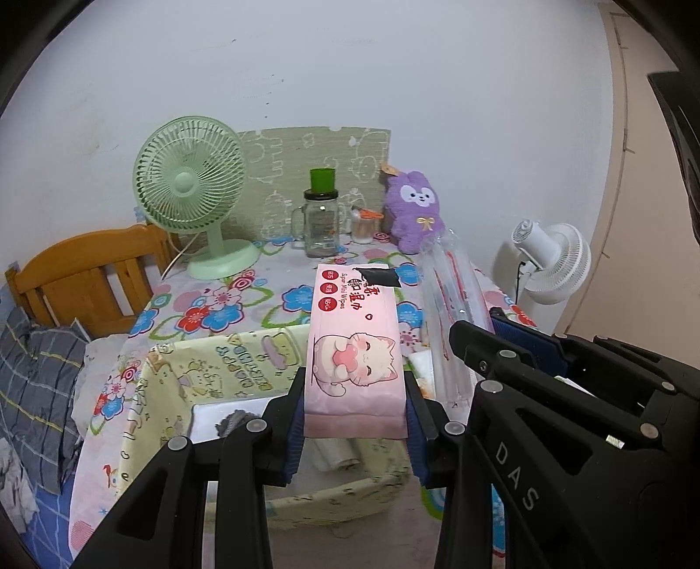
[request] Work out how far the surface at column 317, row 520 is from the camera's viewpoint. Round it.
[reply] 0.15 meters
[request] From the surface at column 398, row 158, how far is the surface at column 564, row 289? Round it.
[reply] 0.60 meters
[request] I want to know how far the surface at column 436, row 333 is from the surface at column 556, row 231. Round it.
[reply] 0.86 meters
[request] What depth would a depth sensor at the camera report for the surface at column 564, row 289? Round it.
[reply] 0.61 meters
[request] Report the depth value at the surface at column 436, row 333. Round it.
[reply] 0.16 meters
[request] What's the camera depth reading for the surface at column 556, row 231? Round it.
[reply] 0.68 meters
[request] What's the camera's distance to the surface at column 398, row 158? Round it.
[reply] 0.61 meters
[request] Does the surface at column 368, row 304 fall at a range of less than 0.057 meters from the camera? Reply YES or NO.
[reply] NO
